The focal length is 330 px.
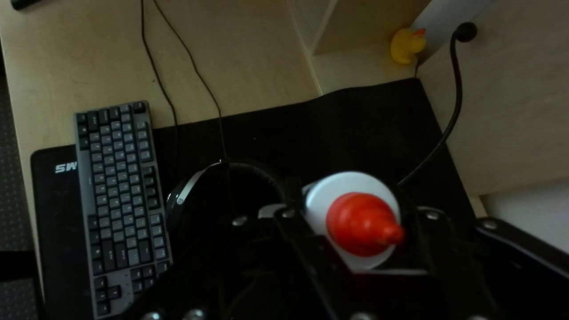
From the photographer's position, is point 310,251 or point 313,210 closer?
point 310,251

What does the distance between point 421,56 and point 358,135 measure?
26.0 cm

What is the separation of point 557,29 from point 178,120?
60.8 centimetres

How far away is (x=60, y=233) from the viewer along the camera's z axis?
547mm

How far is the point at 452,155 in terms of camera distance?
68.7 cm

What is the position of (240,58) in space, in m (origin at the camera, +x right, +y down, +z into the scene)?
(-0.093, -0.216, 0.684)

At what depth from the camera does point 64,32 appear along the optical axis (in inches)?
24.87

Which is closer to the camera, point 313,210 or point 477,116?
point 313,210

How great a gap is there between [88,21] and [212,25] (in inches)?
9.44

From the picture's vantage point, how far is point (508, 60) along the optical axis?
1.686 ft

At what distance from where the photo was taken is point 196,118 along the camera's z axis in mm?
634

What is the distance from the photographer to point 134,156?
566 mm

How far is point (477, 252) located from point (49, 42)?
0.77 metres

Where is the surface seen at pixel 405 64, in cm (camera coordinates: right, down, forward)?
(27.0, -21.9, 73.5)

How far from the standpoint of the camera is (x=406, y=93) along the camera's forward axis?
0.71 metres

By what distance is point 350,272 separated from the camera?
0.09 metres

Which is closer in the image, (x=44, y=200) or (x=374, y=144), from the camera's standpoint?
(x=44, y=200)

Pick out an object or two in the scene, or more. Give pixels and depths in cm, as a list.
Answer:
- headphones (189, 189): 49.4 cm
- bottle (347, 222): 12.8 cm
